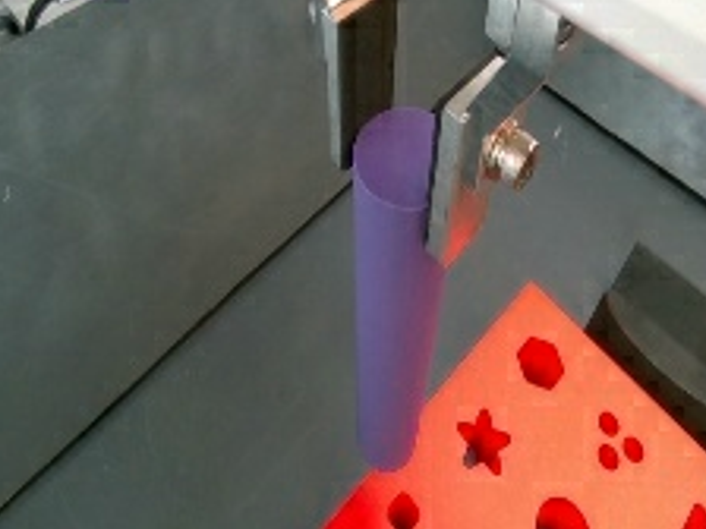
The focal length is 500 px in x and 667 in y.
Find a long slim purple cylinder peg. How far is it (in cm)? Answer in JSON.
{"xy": [389, 288], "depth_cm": 17.3}
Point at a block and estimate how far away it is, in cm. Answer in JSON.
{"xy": [594, 508], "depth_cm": 32.3}
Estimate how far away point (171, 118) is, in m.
0.41
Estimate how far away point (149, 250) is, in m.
0.40
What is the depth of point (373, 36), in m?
0.15
